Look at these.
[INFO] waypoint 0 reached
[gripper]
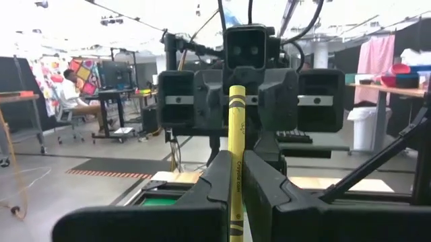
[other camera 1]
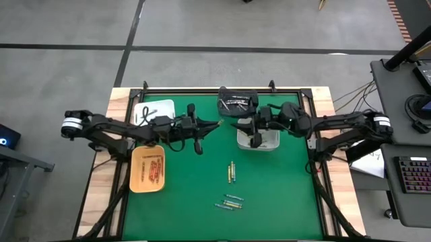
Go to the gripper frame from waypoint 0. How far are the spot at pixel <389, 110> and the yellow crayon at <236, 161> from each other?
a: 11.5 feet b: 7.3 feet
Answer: a
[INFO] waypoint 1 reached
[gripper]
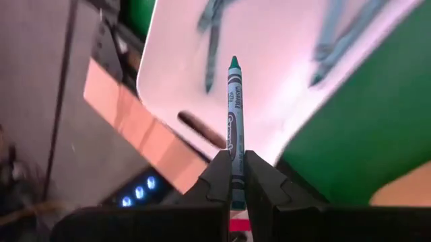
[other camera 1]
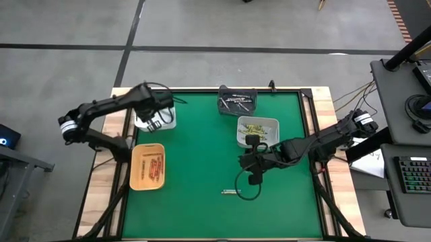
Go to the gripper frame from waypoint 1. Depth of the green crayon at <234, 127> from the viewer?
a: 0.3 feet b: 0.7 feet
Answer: a
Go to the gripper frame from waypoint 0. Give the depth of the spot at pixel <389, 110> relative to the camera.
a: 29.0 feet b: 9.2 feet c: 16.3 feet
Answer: b
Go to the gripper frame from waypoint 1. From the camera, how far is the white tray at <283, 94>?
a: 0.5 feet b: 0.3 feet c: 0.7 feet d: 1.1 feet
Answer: c
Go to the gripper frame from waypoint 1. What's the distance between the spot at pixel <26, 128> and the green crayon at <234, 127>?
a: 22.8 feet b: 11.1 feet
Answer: b
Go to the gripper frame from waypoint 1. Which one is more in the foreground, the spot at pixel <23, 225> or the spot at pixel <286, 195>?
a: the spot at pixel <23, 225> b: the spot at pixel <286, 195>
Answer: b
